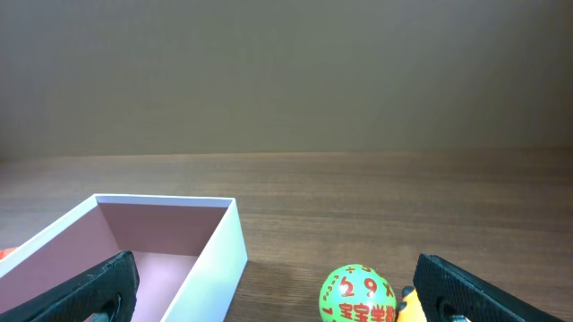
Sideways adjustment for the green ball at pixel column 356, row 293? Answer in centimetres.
Right by 5.7 cm
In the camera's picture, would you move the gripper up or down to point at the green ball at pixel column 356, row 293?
Down
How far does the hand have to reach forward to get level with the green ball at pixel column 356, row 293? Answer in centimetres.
About 9.2 cm
